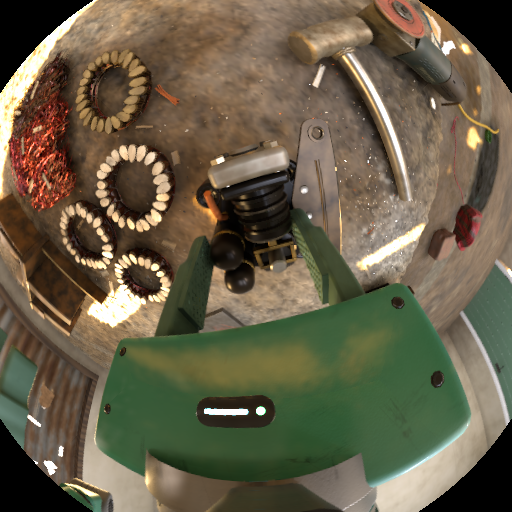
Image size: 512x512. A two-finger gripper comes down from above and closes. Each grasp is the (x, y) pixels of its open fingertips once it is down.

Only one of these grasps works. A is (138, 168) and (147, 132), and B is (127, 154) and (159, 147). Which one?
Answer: A

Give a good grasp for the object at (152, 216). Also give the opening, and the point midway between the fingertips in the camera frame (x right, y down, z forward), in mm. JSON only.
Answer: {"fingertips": [[120, 142], [130, 168]], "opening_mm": 42, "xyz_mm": [-172, -132, 170]}

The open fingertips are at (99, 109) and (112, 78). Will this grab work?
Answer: No

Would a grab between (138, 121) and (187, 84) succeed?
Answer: No

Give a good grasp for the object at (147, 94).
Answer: [[100, 136], [110, 104]]

